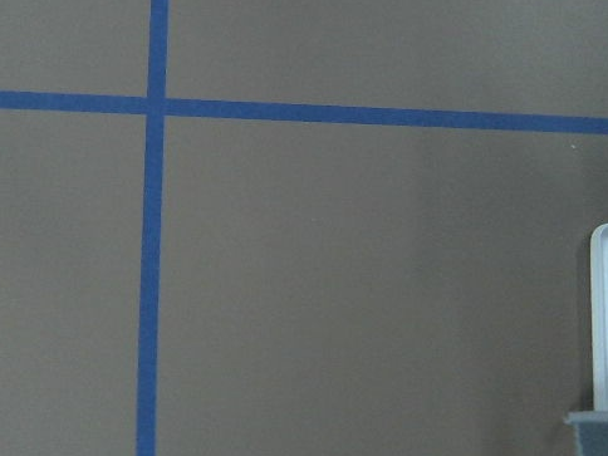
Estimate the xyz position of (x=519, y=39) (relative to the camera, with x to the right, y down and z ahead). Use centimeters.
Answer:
(12.9, -11.3, 35.5)

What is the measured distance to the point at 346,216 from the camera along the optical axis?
1.086ft

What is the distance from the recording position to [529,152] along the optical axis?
34.8 centimetres

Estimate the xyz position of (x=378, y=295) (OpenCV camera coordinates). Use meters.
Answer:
(0.042, 0.038, 0.329)

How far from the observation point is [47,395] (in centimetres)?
30.2

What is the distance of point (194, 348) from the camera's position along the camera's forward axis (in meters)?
0.314

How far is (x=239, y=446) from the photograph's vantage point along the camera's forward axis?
311mm

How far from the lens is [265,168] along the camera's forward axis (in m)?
0.329

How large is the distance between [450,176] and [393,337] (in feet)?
0.321

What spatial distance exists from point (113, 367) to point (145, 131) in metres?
0.130

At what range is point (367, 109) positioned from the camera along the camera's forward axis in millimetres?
339

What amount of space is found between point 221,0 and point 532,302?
248mm

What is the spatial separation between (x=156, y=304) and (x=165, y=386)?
44 mm

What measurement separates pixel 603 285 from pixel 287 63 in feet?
0.729

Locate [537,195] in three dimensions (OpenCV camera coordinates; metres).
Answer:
(0.135, -0.019, 0.345)

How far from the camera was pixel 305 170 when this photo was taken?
0.331 meters

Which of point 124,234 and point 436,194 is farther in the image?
point 436,194

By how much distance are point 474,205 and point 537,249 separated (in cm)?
4.4

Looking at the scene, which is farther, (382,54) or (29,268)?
(382,54)

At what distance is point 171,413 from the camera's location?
308 mm
